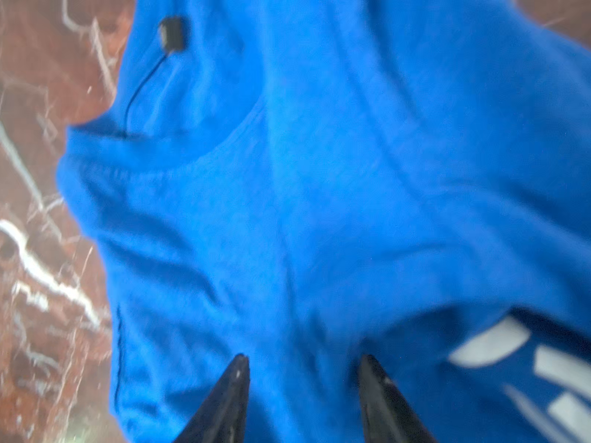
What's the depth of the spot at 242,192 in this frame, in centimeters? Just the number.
12
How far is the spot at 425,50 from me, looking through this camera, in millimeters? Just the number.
93
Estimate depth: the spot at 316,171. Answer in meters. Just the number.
0.10
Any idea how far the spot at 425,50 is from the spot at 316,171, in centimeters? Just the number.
6
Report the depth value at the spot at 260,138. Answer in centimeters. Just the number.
12
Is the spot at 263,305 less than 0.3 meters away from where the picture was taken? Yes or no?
Yes
